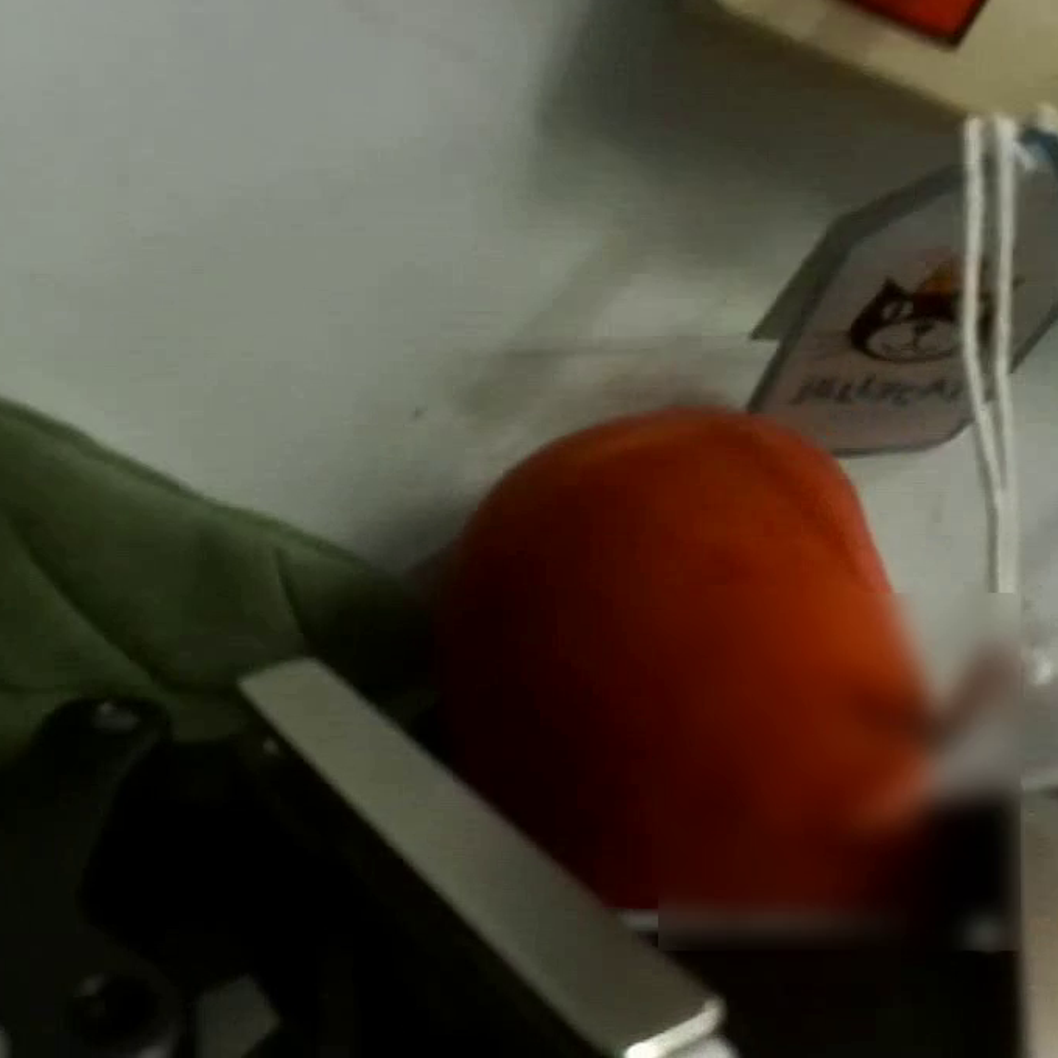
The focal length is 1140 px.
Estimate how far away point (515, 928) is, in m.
0.083
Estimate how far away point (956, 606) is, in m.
0.169
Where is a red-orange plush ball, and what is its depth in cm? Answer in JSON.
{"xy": [733, 749], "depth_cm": 10.9}
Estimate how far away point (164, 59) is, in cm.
13.5
